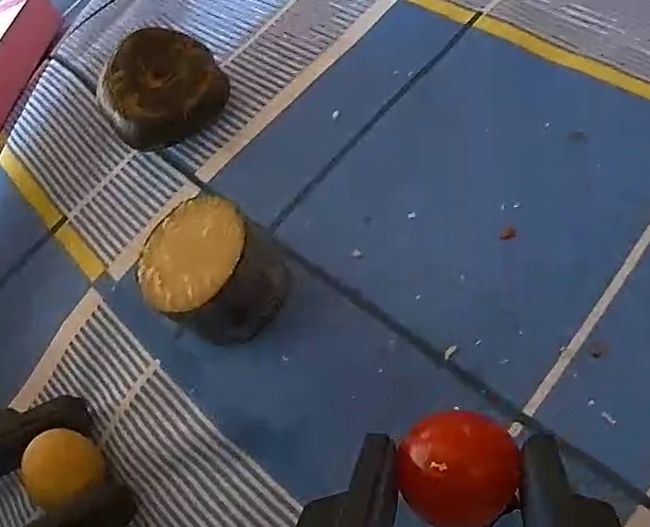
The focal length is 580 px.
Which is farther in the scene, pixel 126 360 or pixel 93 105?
pixel 93 105

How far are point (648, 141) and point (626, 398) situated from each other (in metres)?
0.080

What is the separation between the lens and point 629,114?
0.520 ft

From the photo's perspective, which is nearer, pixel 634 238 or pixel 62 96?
pixel 634 238

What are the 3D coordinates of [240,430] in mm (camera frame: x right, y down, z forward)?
(-24, 45, 153)

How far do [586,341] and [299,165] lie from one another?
106 mm

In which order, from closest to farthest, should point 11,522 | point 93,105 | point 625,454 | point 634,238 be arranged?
point 625,454
point 634,238
point 11,522
point 93,105

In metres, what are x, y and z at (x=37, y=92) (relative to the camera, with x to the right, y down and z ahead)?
(-0.136, -0.078, 0.238)

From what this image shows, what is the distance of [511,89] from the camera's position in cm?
17.8

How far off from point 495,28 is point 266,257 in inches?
4.59

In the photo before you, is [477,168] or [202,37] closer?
[477,168]

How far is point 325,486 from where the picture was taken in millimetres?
140

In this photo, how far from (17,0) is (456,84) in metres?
0.269

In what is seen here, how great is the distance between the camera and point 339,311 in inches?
6.33

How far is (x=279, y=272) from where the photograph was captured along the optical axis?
0.167 meters

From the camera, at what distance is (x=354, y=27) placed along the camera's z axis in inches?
8.45

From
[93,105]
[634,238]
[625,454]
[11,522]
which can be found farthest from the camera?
[93,105]

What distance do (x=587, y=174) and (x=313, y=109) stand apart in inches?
3.79

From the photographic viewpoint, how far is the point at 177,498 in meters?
0.150

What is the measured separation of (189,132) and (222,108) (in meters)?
0.015

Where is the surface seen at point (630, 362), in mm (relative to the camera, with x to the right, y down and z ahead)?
(75, 25, 128)

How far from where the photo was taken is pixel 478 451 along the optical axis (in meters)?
0.104

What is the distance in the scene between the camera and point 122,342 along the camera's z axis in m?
0.180
